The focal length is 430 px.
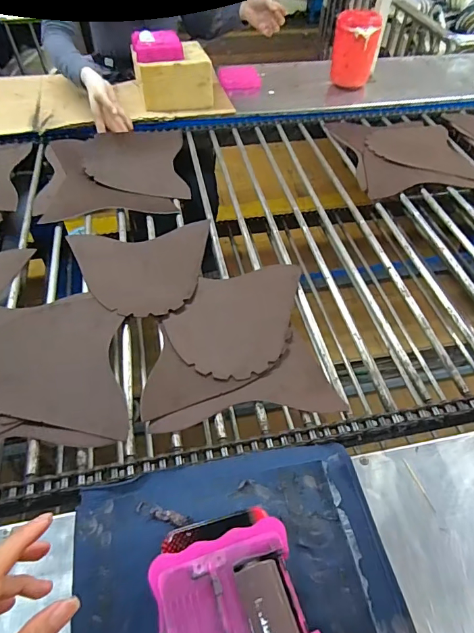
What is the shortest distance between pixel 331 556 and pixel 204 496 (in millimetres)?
144

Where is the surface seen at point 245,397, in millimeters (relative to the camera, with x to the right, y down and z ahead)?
(11, 109, 572)

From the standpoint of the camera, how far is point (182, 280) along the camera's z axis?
0.702 meters

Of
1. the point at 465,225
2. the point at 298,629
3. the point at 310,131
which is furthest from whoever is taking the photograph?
the point at 310,131

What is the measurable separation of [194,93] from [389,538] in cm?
99.6

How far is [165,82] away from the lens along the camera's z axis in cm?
99.5

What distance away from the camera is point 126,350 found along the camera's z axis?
623 mm

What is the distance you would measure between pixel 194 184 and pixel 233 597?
0.761 m

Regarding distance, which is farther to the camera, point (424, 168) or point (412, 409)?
point (424, 168)

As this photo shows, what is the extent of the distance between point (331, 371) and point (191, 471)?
0.245m

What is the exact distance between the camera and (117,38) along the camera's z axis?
125.7cm

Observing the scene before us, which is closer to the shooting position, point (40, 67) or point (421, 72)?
point (421, 72)

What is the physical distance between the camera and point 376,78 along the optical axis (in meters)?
1.213

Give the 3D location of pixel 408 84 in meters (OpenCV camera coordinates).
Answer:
(0.491, -0.661, 1.217)

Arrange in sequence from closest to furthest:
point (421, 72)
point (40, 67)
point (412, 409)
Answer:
point (412, 409), point (421, 72), point (40, 67)

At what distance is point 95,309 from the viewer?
659 millimetres

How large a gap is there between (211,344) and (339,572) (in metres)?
0.325

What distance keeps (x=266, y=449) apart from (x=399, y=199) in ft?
1.968

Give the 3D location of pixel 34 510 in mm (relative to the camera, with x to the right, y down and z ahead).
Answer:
(-234, 223, 490)

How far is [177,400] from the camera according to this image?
22.00 inches

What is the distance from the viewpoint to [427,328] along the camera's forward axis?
65.5 cm

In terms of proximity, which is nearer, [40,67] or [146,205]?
[146,205]

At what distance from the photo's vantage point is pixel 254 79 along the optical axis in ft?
3.839
